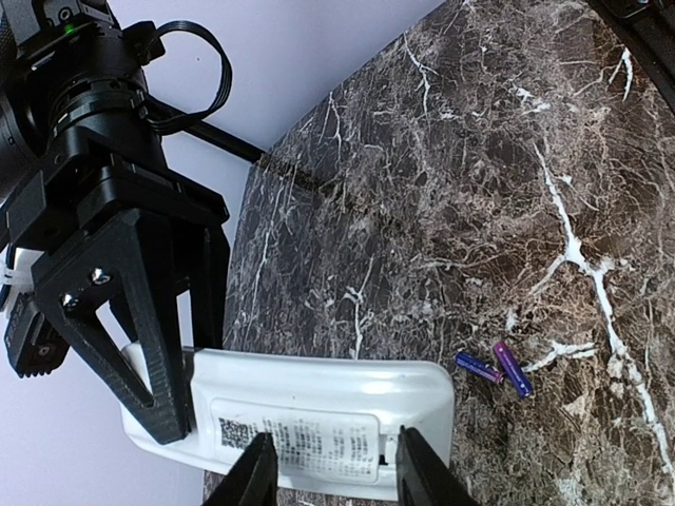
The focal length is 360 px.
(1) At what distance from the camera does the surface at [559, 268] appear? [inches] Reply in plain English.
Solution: Roughly 8.5 inches from the viewpoint.
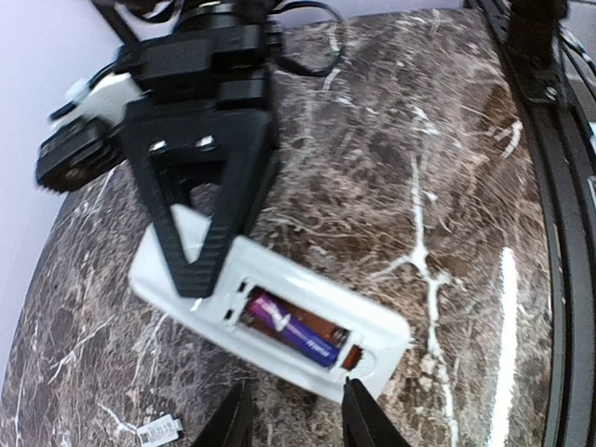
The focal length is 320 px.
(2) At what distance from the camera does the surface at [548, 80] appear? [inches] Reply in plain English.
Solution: Roughly 9.9 inches from the viewpoint.
